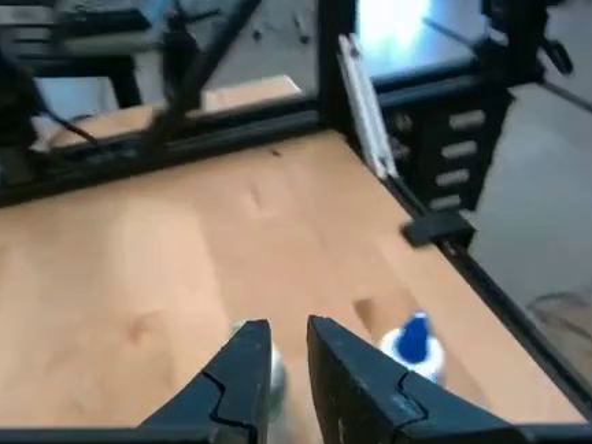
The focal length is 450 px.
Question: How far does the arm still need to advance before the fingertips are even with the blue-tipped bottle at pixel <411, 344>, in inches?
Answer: 2.6 in

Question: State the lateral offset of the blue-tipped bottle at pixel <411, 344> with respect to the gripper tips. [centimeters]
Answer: 6.1 cm to the right

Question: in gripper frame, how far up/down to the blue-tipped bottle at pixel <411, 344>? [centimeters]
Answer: 4.6 cm down

